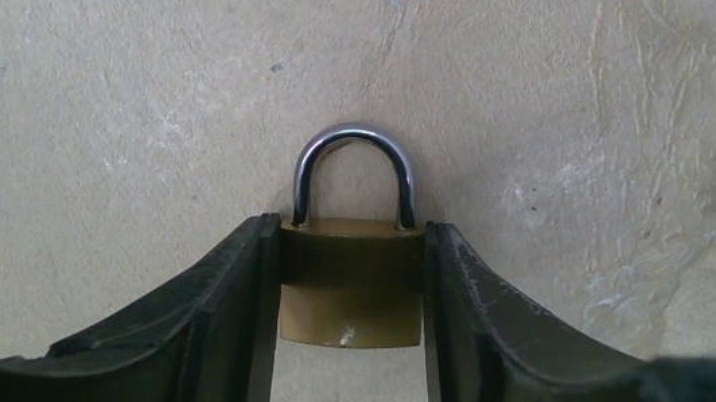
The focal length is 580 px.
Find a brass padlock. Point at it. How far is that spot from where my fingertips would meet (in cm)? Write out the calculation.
Where the fingertips would meet: pixel (354, 233), depth ≈ 14.8 cm
Brass padlock: pixel (350, 260), depth ≈ 14.1 cm
Forward = object depth - fingertip depth = 14.1 - 14.8 = -0.7 cm
Right of the fingertips ≈ -0.1 cm
Down from the fingertips ≈ 0.5 cm
Distance = sqrt(forward^2 + right^2 + down^2) = sqrt((-0.7)^2 + (-0.1)^2 + 0.5^2) = 0.9 cm
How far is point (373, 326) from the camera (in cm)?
14.5
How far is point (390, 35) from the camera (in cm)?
14.0
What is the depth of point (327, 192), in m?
0.151
